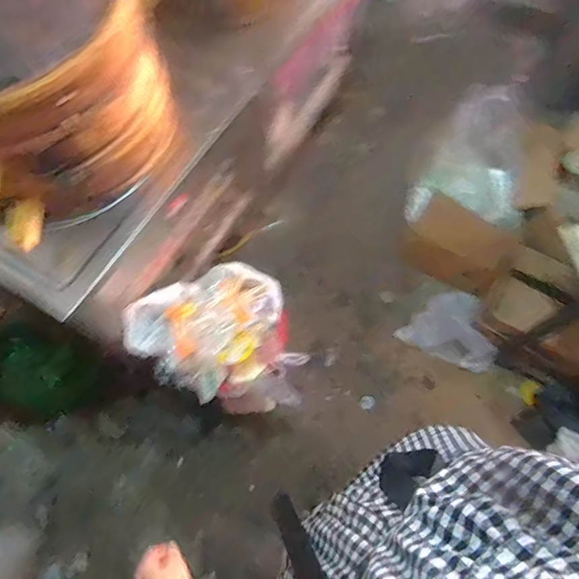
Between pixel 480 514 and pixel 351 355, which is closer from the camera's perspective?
pixel 480 514

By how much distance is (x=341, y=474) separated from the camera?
1389 millimetres

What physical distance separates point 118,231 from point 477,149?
1.106 metres

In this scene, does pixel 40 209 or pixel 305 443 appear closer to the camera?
pixel 40 209

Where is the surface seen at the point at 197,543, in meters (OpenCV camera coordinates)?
(-0.270, 0.748, 1.291)

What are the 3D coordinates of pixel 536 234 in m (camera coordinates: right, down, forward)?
(0.777, -0.172, 1.378)

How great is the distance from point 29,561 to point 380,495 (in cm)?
113.7

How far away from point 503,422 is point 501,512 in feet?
4.261

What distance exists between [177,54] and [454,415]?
1.330m

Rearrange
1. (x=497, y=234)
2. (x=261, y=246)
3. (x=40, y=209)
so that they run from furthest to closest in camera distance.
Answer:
(x=261, y=246) → (x=497, y=234) → (x=40, y=209)

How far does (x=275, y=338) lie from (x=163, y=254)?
1.173 ft

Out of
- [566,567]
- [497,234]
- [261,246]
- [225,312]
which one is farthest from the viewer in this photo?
[261,246]

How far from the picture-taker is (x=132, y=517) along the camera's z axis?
4.217 feet

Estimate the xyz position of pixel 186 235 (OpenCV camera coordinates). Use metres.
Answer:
(-0.263, -0.138, 1.115)

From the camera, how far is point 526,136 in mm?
1352

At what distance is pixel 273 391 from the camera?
3.809 feet

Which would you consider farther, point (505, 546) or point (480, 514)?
point (480, 514)

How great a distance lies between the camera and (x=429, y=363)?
4.795 ft

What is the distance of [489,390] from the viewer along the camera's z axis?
1413 millimetres

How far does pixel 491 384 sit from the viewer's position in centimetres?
141.0

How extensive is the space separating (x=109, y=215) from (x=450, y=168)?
105.9cm

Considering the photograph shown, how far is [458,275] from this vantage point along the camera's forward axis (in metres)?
1.437

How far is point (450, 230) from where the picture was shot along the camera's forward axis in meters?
1.398
